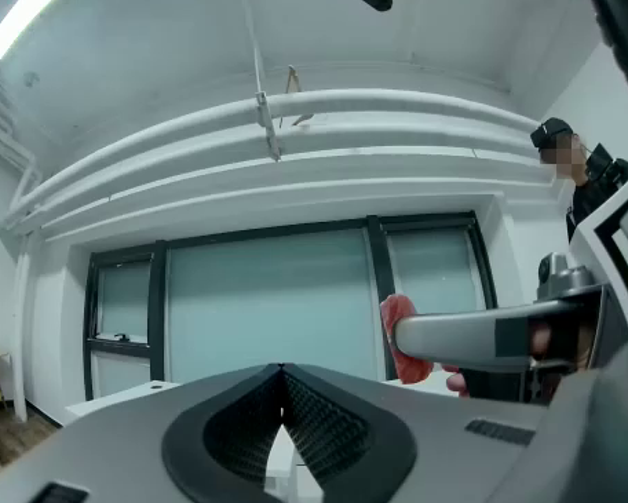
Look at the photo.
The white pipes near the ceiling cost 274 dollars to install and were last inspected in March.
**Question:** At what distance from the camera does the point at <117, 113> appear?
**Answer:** The point at <117, 113> sits about 1.48 m away.

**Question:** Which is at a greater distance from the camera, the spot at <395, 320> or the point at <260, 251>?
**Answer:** The more distant is the point at <260, 251>.

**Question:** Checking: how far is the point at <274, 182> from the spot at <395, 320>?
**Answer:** I get 1.33 m.

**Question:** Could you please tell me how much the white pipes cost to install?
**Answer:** 274 dollars

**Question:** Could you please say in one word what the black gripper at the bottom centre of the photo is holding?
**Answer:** Nothing

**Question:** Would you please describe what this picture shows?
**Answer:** It shows a white room with pipes along the upper wall and a dark-framed frosted window, a black gripper in the foreground, and a person in a dark cap at the right near a grey device with a reddish object at its end.

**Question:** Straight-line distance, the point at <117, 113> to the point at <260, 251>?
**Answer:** About 2.34 m.

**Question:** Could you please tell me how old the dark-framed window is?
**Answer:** I'm sorry, but the window's age can't be told from this photo.

